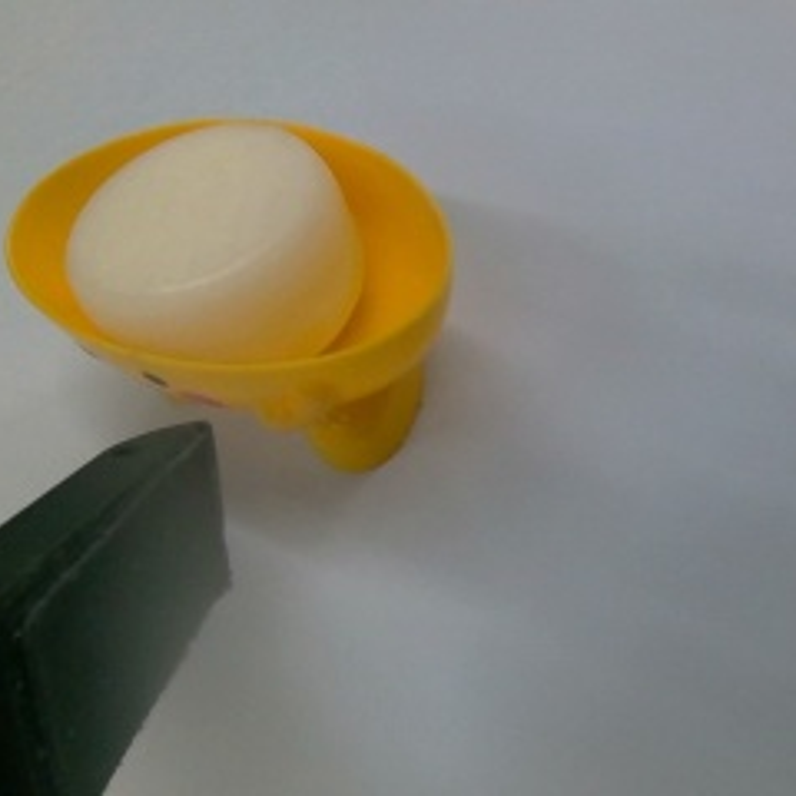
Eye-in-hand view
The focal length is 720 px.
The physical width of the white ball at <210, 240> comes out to 2.6in.
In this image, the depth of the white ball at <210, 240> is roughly 6.2in.
